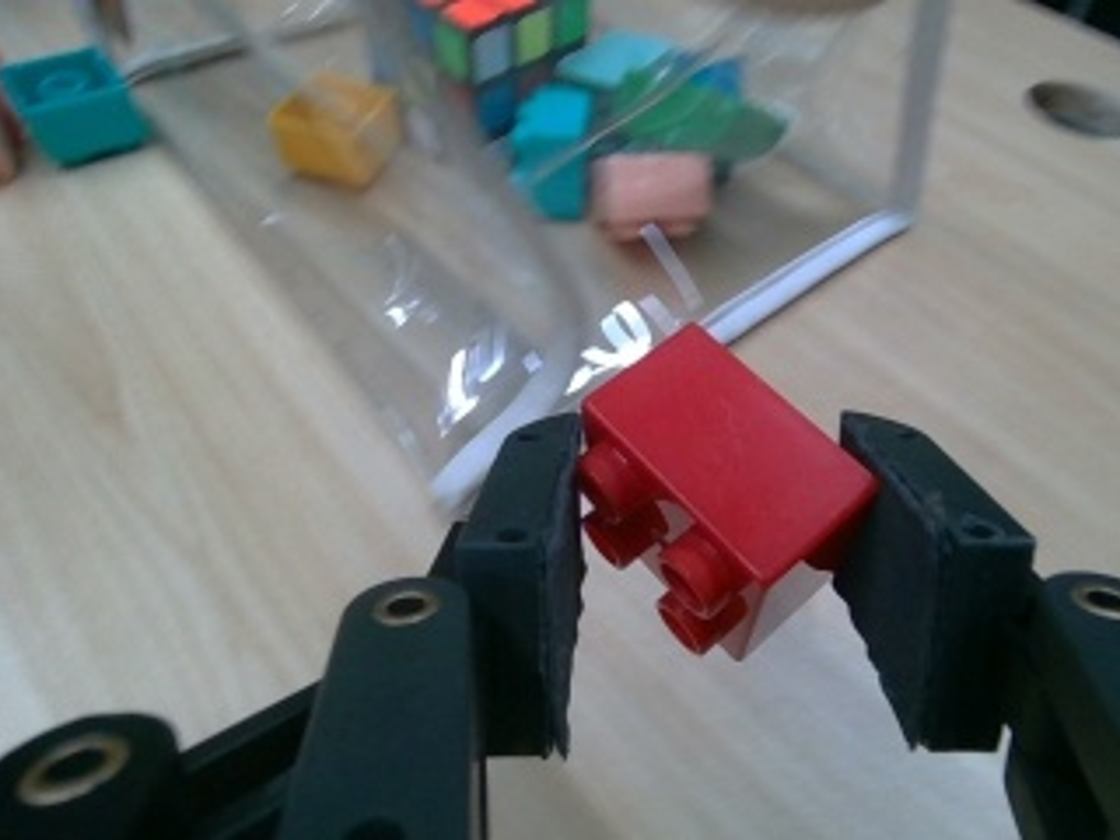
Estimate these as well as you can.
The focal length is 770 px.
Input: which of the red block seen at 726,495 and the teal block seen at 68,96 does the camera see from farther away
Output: the teal block
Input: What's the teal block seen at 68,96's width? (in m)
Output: about 0.034 m
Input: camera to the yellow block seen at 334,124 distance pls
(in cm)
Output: about 25.3 cm
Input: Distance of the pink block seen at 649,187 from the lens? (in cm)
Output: about 23.5 cm
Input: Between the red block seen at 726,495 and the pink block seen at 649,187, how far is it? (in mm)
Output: about 178 mm
